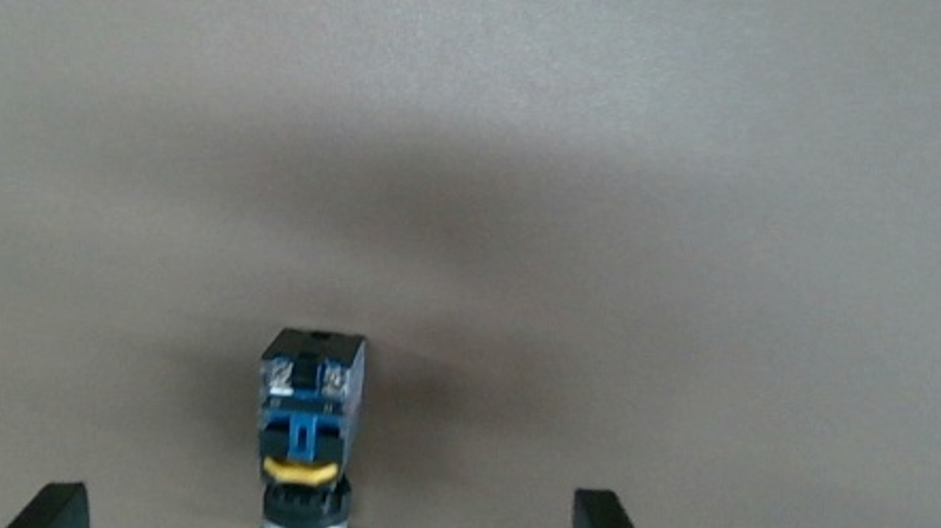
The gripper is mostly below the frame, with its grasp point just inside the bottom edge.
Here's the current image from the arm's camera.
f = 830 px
How far would my fingertips travel in a straight line to get to the button near <309, 446>?
(A) 9 centimeters (B) 4 centimeters
=> (A)
